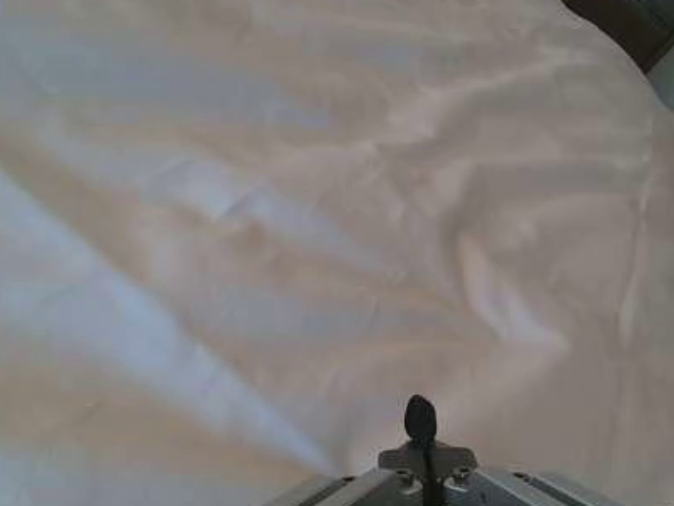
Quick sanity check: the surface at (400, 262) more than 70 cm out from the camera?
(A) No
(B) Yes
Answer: A
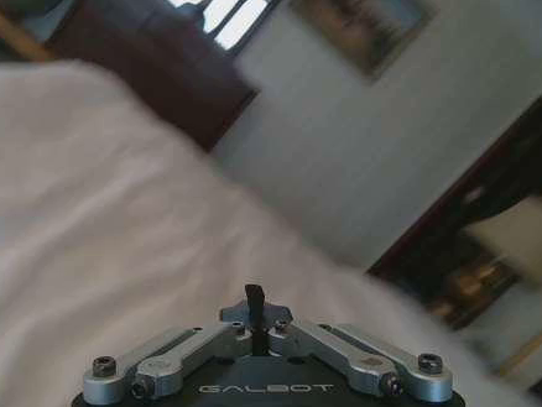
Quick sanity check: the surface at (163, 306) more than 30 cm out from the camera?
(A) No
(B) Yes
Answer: B
